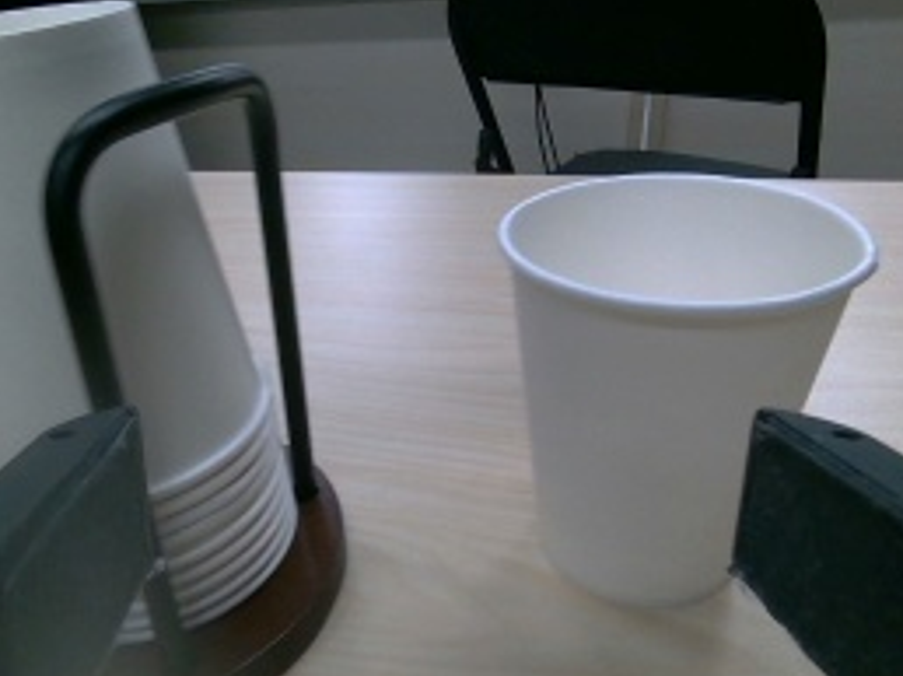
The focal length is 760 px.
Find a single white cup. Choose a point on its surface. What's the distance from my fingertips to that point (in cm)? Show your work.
Where the fingertips would meet: pixel (437, 443), depth ≈ 11.2 cm
Single white cup: pixel (673, 376), depth ≈ 14.7 cm
Forward = object depth - fingertip depth = 14.7 - 11.2 = 3.5 cm
Right of the fingertips ≈ 4.9 cm
Down from the fingertips ≈ -1.1 cm
Distance = √(forward² + right² + down²) = √(3.5² + 4.9² + (-1.1)²) = 6.1 cm
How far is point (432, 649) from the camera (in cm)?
18.7
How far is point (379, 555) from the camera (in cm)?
21.6
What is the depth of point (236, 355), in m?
0.174
